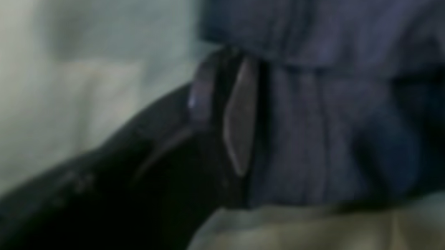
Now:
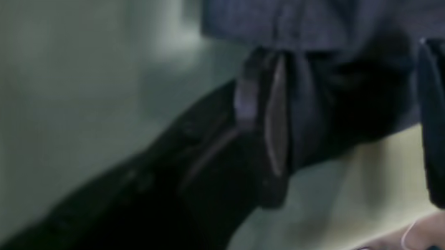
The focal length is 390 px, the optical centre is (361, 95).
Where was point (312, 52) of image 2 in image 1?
moved
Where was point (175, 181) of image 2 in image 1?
on the gripper
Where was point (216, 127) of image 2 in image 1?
on the gripper
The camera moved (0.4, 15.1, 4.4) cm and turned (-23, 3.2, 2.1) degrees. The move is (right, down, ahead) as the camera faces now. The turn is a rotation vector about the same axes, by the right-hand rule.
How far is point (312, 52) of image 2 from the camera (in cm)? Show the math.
In image 1: it moved, so can't triangulate
Depth ~ 11.5 cm
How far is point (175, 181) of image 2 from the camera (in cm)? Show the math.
In image 1: it moves with the camera, so can't triangulate
Depth ~ 6.8 cm
